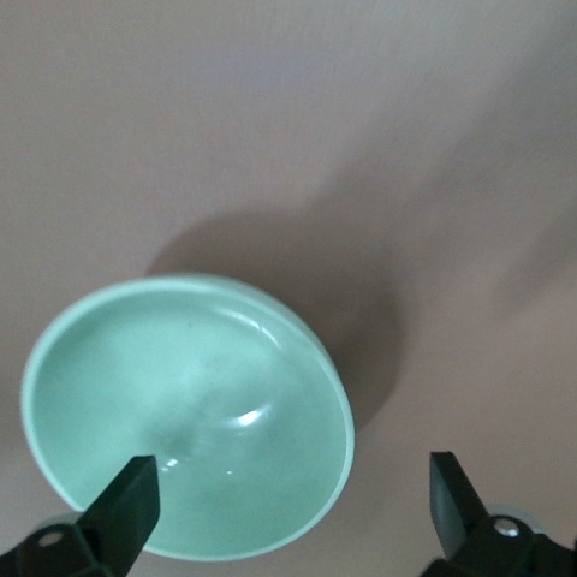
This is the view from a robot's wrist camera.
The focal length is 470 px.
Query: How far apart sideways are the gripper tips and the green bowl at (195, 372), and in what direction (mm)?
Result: 51 left
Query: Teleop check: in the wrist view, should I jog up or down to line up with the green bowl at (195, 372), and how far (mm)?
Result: 14 up
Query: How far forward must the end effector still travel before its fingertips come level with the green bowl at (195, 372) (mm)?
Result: 60
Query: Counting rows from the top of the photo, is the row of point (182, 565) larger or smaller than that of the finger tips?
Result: larger
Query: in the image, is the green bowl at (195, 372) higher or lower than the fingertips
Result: higher
